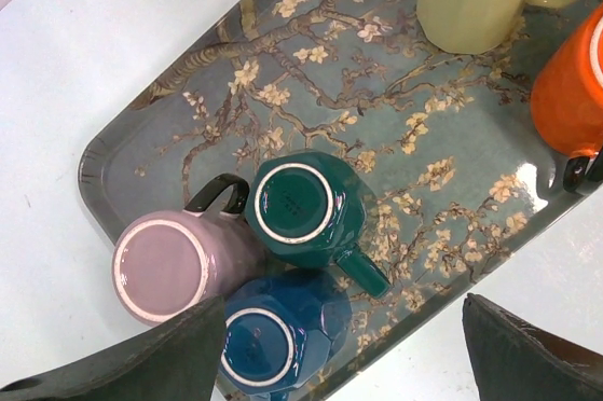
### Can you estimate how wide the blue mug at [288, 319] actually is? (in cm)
7.2 centimeters.

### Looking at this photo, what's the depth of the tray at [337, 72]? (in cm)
35.6 centimeters.

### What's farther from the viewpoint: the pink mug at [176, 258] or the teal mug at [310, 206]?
The pink mug.

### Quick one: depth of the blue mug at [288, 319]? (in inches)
9.7 inches.

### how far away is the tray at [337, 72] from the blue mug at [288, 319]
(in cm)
22.2 centimeters.

